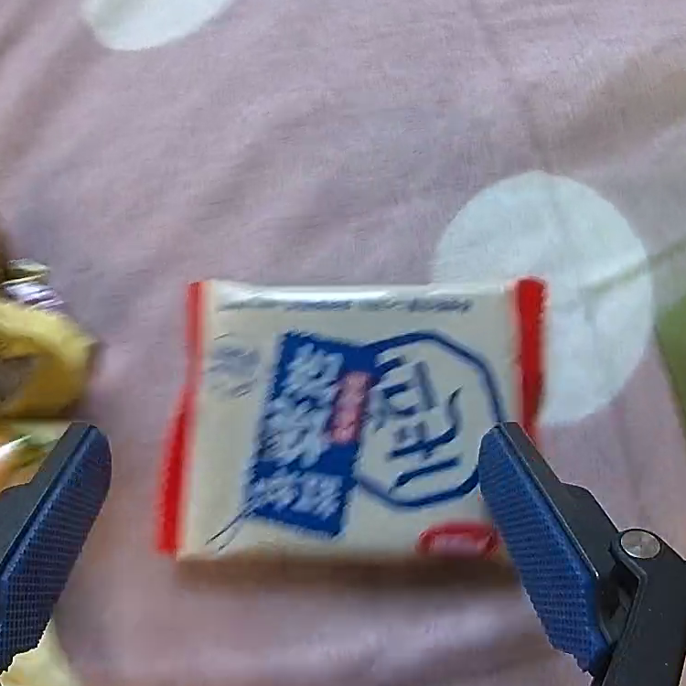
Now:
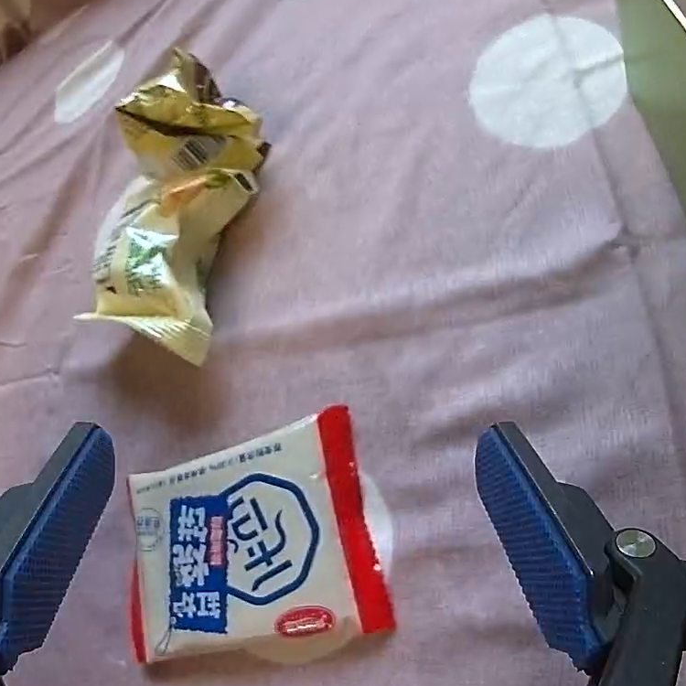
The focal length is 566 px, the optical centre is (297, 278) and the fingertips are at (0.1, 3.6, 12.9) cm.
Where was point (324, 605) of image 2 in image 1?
out of view
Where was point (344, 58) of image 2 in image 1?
[215, 195]
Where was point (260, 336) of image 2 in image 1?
[148, 679]
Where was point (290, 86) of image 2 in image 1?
[126, 233]
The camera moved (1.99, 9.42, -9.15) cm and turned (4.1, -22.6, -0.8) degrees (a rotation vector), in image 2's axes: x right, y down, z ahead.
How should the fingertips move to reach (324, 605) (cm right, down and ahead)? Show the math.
Same point in image 1: out of view, so can't triangulate
Depth ≈ 15.1 cm
Right of the camera ≈ 0.8 cm
Down from the camera ≈ 9.9 cm
Offset = (right, down, depth) - fingertips = (0.8, 9.9, 15.1) - (0.1, 3.6, 12.9) = (0.7, 6.3, 2.2) cm
Between the fingers? no
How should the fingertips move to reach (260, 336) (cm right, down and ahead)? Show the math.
Same point in image 1: (148, 679)
Lens distortion: too large to triangulate
Depth ≈ 21.2 cm
Right of the camera = (x - centre x) · depth / focal length = (260 - 297) · 21.2 / 566 = -1.4 cm
Down from the camera = (y - centre y) · depth / focal length = (336 - 278) · 21.2 / 566 = 2.2 cm
Offset = (right, down, depth) - fingertips = (-1.4, 2.2, 21.2) - (0.1, 3.6, 12.9) = (-1.5, -1.4, 8.3) cm
Between the fingers? no
